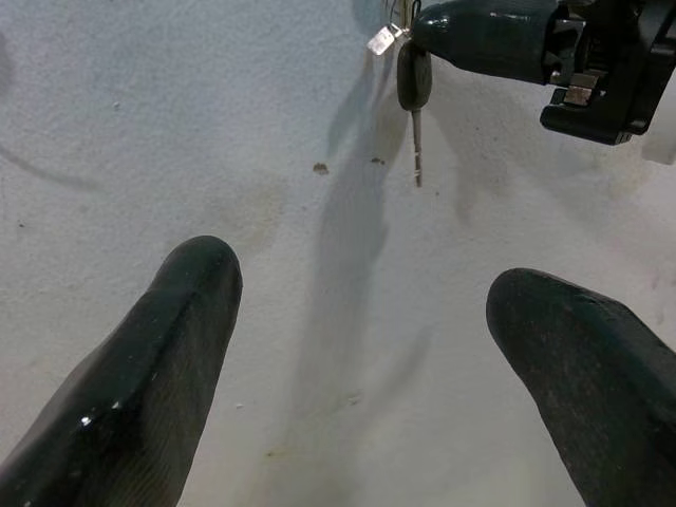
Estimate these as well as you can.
[request] Please report the distance between the lens and the black-headed key near column 414, row 90.
[A] 54 mm
[B] 473 mm
[C] 230 mm
[D] 112 mm
[reply] C
[request] what is distance of the surface at column 81, row 324 to the camera
[A] 356 mm
[B] 169 mm
[C] 245 mm
[reply] C
[request] how far away is the surface at column 626, row 355 from the camera in this shot
[A] 279 mm
[B] 105 mm
[C] 171 mm
[D] 65 mm
[reply] D
[request] Estimate the camera's range to the surface at column 331, row 160.
[A] 113 mm
[B] 246 mm
[reply] B
[request] Would you say the surface at column 220, row 243 is behind the surface at column 519, row 155, depth-wise, from the camera's view?
[A] Yes
[B] No
[reply] B
